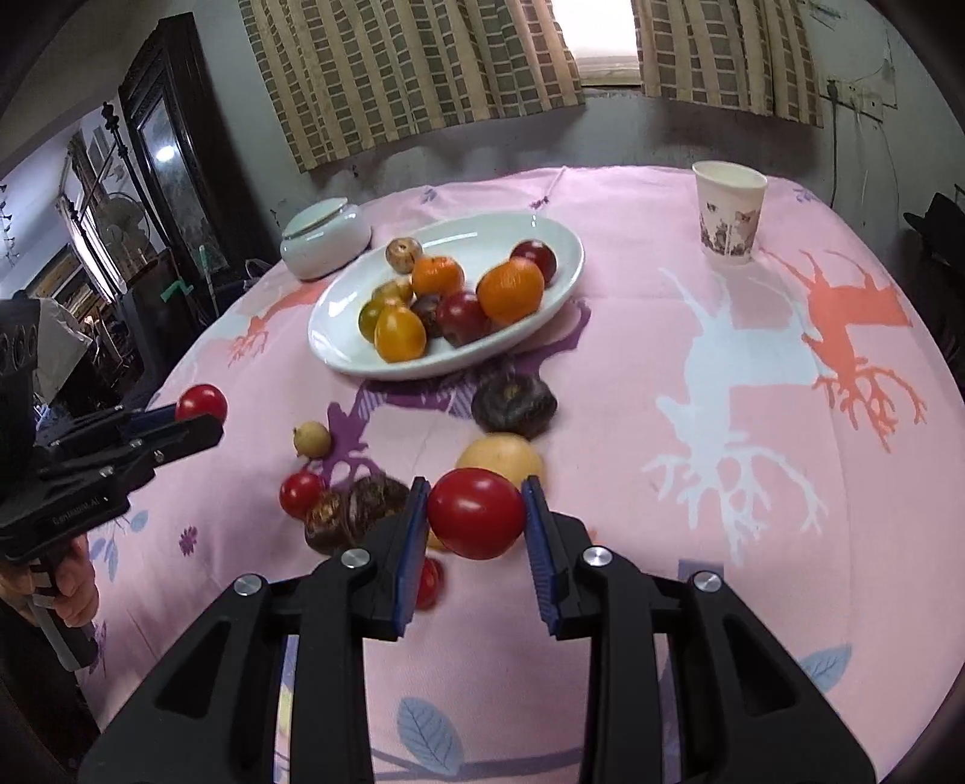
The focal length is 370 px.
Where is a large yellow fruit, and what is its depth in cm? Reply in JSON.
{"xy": [507, 456], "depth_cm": 17.5}
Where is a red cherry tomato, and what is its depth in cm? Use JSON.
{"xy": [474, 510], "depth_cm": 9.9}
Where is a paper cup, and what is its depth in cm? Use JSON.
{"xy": [728, 189], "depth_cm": 21.4}
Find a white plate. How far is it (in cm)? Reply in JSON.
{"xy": [480, 243], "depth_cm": 37.9}
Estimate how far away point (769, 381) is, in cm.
18.0
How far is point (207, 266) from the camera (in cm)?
124.6
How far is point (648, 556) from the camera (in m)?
0.147
